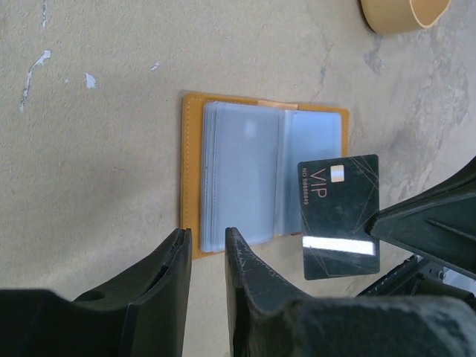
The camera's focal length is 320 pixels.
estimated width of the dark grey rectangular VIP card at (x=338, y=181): 4.8 cm.
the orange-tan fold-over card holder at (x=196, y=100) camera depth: 19.1 cm.
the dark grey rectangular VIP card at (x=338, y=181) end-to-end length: 8.2 cm.
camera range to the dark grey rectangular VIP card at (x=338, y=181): 21.6 cm.
